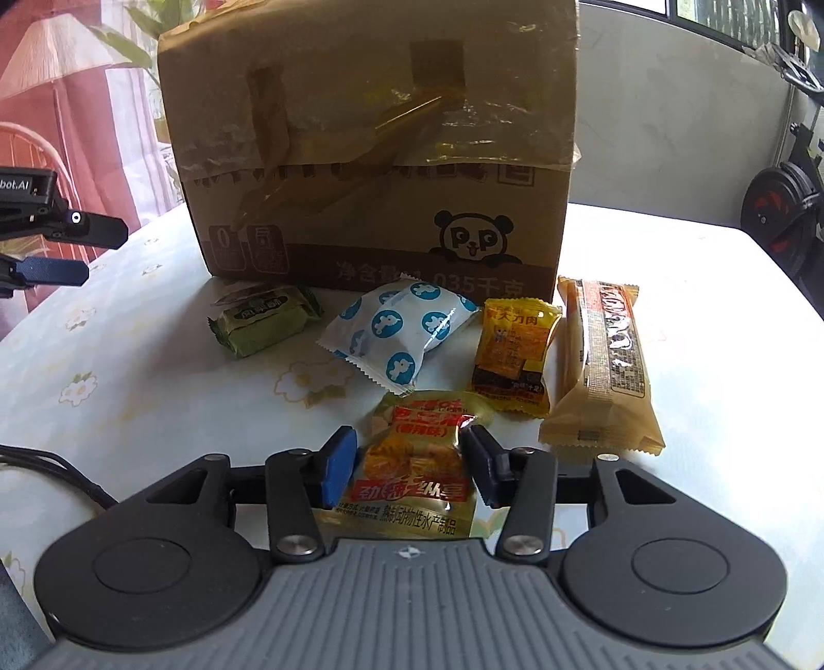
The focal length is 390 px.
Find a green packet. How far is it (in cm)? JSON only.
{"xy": [264, 322], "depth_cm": 22.9}
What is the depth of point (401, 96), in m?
0.175
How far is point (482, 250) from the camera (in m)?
0.224
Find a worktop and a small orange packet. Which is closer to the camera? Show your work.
Worktop: pixel (695, 318), depth ~ 22.6 cm
Small orange packet: pixel (516, 355), depth ~ 18.3 cm
Comparison: 18.3 < 22.6
Closer: small orange packet
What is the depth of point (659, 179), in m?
1.244
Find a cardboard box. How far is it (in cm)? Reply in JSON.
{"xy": [371, 139], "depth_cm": 19.3}
